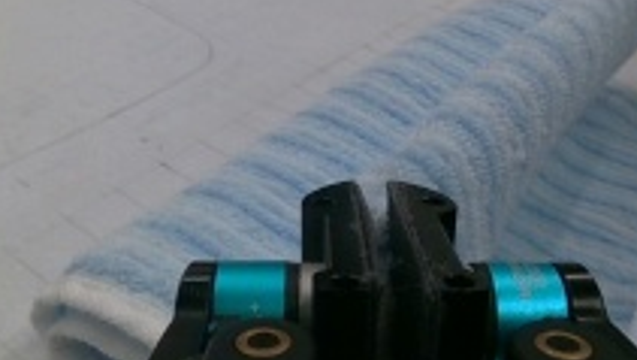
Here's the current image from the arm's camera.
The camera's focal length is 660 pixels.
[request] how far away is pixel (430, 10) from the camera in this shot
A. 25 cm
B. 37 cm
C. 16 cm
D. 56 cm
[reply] B
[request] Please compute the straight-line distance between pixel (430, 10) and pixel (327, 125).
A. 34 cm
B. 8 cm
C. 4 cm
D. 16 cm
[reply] D
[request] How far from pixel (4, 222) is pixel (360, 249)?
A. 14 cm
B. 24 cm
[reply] A
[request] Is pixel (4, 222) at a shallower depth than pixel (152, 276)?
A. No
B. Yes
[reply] A
